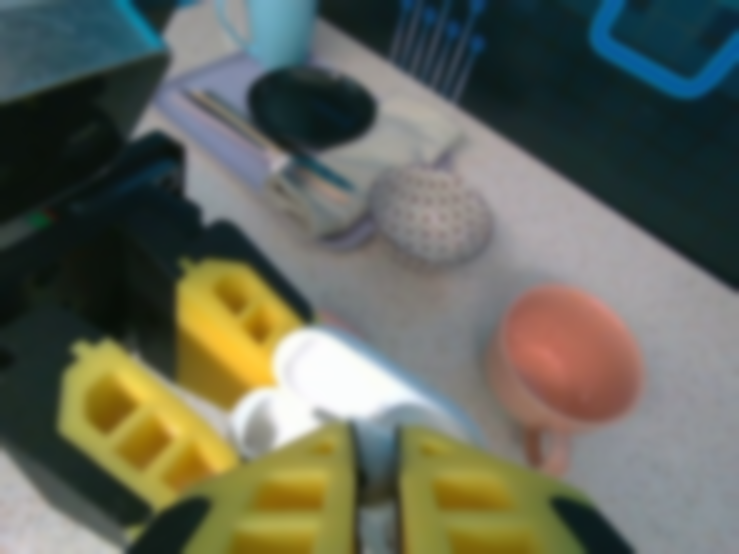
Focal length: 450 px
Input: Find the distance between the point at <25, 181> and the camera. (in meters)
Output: 0.078 m.
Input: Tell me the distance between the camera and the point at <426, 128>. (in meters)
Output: 0.530 m.
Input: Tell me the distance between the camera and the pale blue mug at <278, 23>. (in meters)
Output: 0.514 m.
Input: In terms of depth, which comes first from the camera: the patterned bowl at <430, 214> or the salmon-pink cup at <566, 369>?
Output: The salmon-pink cup.
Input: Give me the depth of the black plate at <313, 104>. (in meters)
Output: 0.532 m.
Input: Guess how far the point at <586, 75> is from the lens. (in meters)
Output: 0.499 m.
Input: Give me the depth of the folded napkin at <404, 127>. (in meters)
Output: 0.529 m.
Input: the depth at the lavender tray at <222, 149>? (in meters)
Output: 0.487 m.
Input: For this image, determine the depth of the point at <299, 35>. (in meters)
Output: 0.536 m.
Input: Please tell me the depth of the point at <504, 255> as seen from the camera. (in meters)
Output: 0.486 m.
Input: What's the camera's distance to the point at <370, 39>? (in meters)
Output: 0.647 m.
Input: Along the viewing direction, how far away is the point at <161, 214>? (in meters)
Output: 0.120 m.
